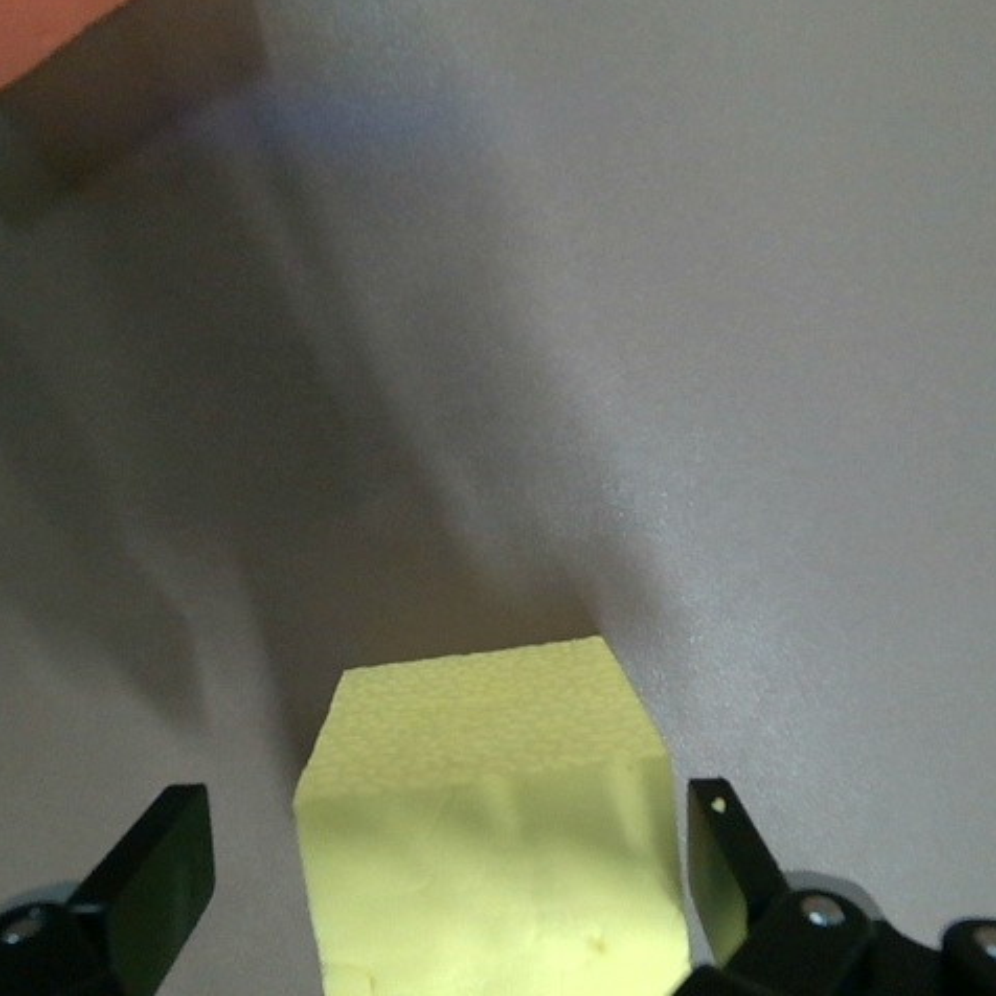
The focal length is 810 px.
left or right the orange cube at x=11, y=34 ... Left
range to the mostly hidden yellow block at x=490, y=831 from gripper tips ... 1.7 in
